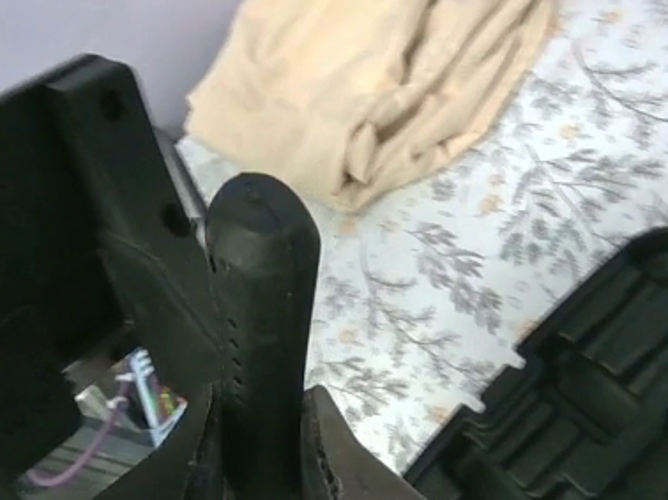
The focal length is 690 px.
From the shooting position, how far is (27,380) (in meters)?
0.180

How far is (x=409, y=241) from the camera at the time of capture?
509 millimetres

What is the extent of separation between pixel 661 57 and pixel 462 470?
0.287 m

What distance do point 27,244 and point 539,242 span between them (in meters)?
0.348

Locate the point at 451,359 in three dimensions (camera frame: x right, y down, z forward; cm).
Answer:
(7.4, 7.1, 44.8)

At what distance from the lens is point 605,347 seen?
37.6 centimetres

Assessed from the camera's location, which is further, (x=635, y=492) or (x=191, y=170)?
(x=191, y=170)

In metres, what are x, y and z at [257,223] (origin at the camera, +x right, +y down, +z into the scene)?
(-0.011, -0.004, 0.099)

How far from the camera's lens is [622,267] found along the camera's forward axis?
15.14 inches

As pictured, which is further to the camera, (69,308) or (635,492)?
(635,492)

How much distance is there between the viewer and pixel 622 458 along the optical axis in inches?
13.48

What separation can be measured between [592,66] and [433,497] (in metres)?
0.304

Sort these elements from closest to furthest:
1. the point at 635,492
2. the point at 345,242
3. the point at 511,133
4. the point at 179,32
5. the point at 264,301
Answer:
the point at 264,301, the point at 635,492, the point at 511,133, the point at 345,242, the point at 179,32

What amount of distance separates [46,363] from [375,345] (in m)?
0.322

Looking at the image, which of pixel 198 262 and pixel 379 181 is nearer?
pixel 198 262

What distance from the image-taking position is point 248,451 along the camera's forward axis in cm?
12.1

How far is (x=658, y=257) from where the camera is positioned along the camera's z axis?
15.20 inches

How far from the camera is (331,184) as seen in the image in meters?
0.536

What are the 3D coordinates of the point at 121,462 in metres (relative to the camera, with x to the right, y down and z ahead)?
(-0.190, 0.189, 0.588)

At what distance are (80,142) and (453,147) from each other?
0.386 meters

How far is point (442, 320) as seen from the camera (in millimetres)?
464

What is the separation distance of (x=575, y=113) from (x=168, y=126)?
0.471 meters

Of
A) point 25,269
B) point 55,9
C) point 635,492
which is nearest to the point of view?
point 25,269
